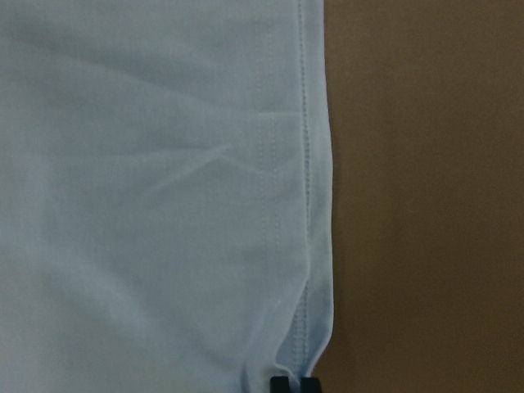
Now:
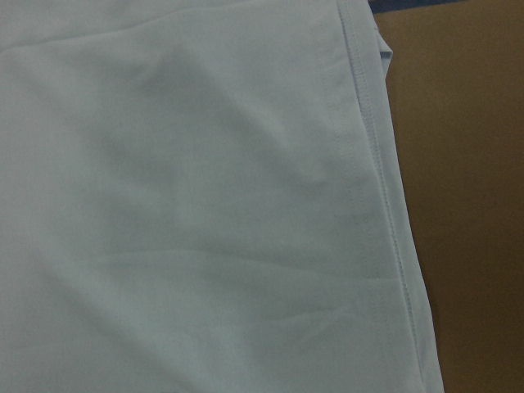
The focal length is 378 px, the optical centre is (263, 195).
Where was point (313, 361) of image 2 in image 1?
[167, 215]
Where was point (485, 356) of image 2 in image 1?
[388, 226]
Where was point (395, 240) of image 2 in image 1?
[301, 67]
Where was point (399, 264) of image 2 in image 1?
[302, 98]
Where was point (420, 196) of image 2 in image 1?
[342, 17]
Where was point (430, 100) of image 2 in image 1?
out of view
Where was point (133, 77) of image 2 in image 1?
out of view
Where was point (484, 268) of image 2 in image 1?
[403, 119]
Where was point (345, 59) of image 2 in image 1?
out of view
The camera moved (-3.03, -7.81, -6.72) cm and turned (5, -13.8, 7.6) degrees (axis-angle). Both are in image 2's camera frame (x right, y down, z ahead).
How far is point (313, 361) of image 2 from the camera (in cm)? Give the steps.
Same point in image 1: (167, 215)
Lens distortion: small
Without the rotation = (167, 215) rotated by (-5, 13.8, -7.6) degrees = (265, 254)
Parallax in y = 254 − 361 = -107 px
Pixels from centre = 254 − 195 = 59 px
Depth = (focal length × move down − pixels from centre × move ahead) ÷ parallax = (378 × (-7.81) − 59 × (-6.72)) ÷ (-107) = (-2952.18 − (-396.48)) ÷ (-107) = -2555.7 ÷ (-107) = 23.9 cm
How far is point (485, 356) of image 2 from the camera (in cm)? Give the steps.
Same point in image 1: (388, 226)
Lens distortion: small
Without the rotation = (388, 226) rotated by (-5, 13.8, -7.6) degrees = (508, 240)
Parallax in y = 240 − 356 = -116 px
Pixels from centre = 240 − 195 = 45 px
Depth = (focal length × move down − pixels from centre × move ahead) ÷ parallax = (378 × (-7.81) − 45 × (-6.72)) ÷ (-116) = (-2952.18 − (-302.4)) ÷ (-116) = -2649.78 ÷ (-116) = 22.8 cm
